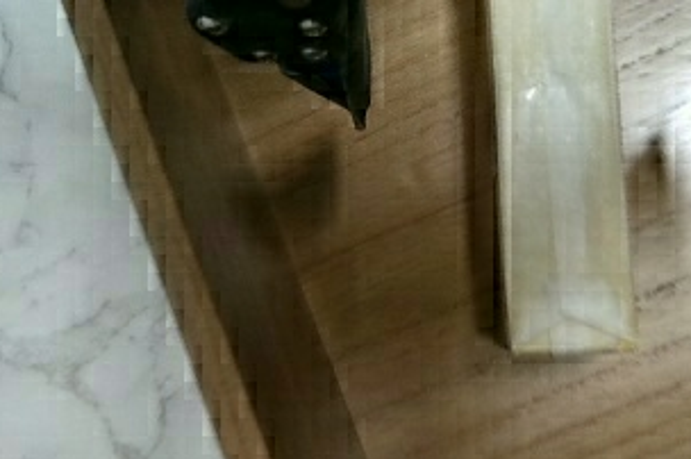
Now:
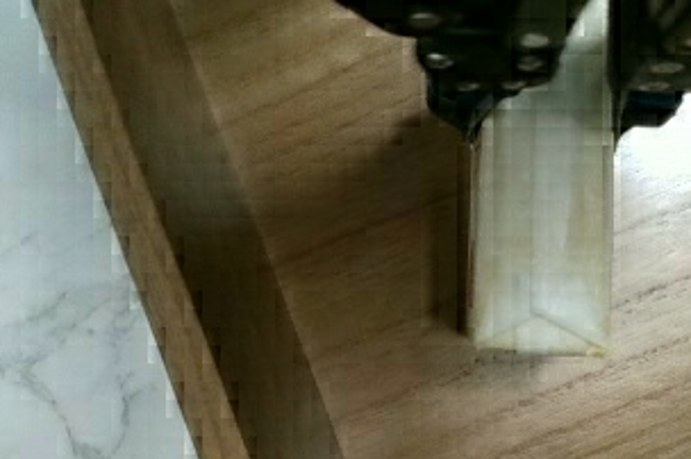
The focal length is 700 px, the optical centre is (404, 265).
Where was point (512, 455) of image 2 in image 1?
[527, 450]
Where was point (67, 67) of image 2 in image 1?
[101, 86]
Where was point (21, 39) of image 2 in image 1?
[66, 68]
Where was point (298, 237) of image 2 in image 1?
[320, 244]
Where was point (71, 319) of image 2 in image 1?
[112, 326]
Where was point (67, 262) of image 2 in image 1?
[108, 273]
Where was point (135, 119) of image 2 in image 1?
[162, 131]
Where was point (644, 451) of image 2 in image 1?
[657, 445]
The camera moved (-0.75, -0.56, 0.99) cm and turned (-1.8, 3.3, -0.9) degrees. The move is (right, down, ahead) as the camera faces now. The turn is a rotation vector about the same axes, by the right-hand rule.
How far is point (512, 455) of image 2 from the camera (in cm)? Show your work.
Match in image 1: (527, 450)
Lens distortion: small
Without the rotation = (527, 450) rotated by (1.8, -3.3, 0.9) degrees = (482, 427)
Disparity in x = 482 - 512 = -30 px
Pixels from centre = 482 - 404 = 78 px
Depth = (focal length * move right - pixels from centre * move ahead) / disparity = (700 * (-0.75) - 78 * 0.99) / (-30) = (-525 - 77.22) / (-30) = -602.22 / (-30) = 20.1 cm
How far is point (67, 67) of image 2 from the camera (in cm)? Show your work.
Match in image 1: (101, 86)
Lens distortion: small
Without the rotation = (101, 86) rotated by (1.8, -3.3, 0.9) degrees = (52, 52)
Disparity in x = 52 - 67 = -15 px
Pixels from centre = 52 - 404 = -352 px
Depth = (focal length * move right - pixels from centre * move ahead) / disparity = (700 * (-0.75) - (-352) * 0.99) / (-15) = (-525 - (-348.48)) / (-15) = -176.52 / (-15) = 11.8 cm
